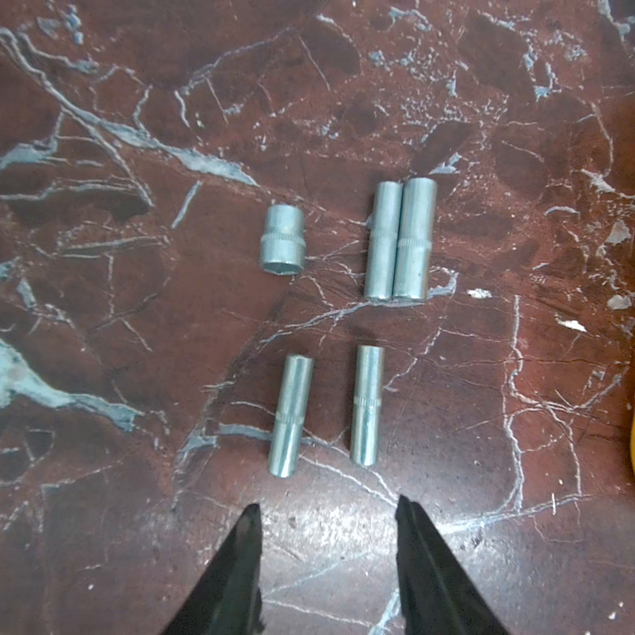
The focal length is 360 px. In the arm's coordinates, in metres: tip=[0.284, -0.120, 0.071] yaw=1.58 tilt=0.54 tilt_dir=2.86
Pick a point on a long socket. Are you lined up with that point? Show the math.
Long socket: pixel (298, 364)
Where the gripper would land: (308, 448)
Error right in the picture ≈ -0.005 m
Error up in the picture ≈ 0.035 m
Picture right, in the arm's axes = (cos(yaw), sin(yaw)) = (cos(1.58), sin(1.58)) = (-0.009, 1.000)
Picture up, in the arm's axes = (-sin(yaw), cos(yaw)) = (-1.000, -0.009)
Move = error right × picture right + error up × picture up = -0.005 × (-0.009, 1.000) + 0.035 × (-1.000, -0.009) = (-0.035, -0.005) m
Target = tip + move = (0.284, -0.120) + (-0.035, -0.005) = (0.249, -0.125) m
Length of the move = √((-0.035)² + (-0.005)²) = 0.035 m
Lined up (within 0.02 m)? 0.035 ≥ 0.02, so no
